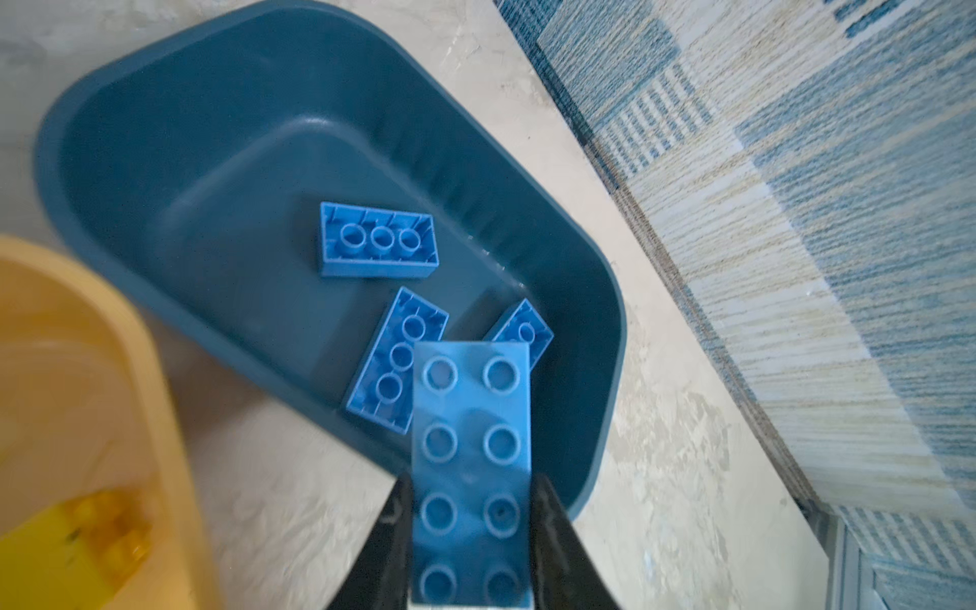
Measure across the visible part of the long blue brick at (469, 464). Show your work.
Actual size ≈ 3.1 cm
Edges: (411, 464), (531, 464)
Size in the image = 531 - 411 = 120 px
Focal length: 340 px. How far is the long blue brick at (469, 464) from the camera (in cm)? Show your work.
Distance = focal length * actual size / size in the image = 340 * 3.1 / 120 = 8.8 cm
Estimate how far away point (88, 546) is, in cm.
10.3
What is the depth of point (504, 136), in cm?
31.1
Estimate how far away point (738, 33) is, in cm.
29.6
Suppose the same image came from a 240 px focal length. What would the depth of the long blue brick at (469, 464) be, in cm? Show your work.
Distance = focal length * actual size / size in the image = 240 * 3.1 / 120 = 6.2 cm
